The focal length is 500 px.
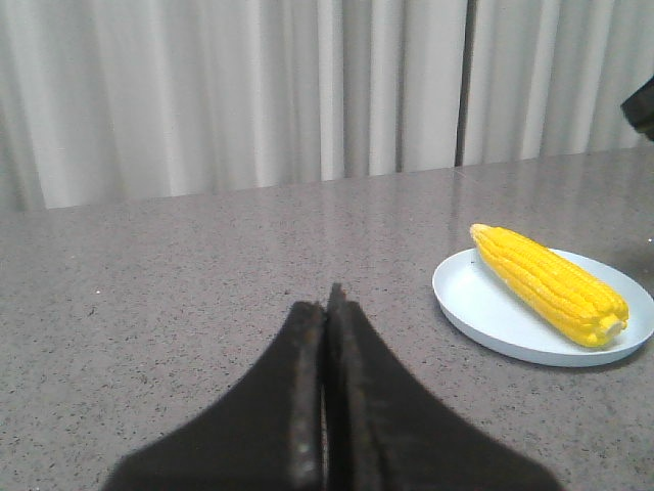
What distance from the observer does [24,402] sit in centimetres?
36.4

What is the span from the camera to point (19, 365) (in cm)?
40.2

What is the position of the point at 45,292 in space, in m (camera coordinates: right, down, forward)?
(-0.285, 0.070, 0.511)

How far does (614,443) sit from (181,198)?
0.627m

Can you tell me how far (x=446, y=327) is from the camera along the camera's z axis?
0.431m

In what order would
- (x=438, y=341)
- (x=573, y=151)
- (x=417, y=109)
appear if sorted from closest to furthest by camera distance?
1. (x=438, y=341)
2. (x=417, y=109)
3. (x=573, y=151)

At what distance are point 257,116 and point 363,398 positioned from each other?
0.727 m

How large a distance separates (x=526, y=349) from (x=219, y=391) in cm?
22.9

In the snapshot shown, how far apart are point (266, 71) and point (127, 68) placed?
194 millimetres

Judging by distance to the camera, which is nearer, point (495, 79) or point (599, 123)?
point (495, 79)

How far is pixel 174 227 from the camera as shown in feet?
2.158

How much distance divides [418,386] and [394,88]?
784 millimetres

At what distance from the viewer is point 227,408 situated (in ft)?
0.241

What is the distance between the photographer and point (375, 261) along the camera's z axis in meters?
0.552

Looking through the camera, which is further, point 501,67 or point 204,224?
point 501,67

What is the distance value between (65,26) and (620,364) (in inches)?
28.95

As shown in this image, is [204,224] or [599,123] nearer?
[204,224]

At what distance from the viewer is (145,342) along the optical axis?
42.7 centimetres

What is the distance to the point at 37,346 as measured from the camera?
426mm

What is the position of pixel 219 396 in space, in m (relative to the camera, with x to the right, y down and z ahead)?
(-0.078, 0.125, 0.364)

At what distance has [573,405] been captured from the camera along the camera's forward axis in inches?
13.63

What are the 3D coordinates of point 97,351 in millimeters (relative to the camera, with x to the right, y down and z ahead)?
(-191, 106, 418)

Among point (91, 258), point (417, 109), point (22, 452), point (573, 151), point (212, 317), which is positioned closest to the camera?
point (22, 452)
